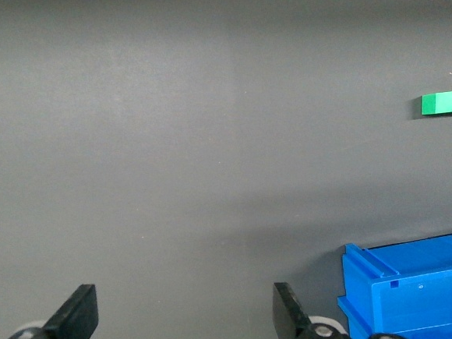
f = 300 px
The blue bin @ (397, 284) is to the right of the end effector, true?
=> yes
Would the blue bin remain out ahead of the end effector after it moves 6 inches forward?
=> yes
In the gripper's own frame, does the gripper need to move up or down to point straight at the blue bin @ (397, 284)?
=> down
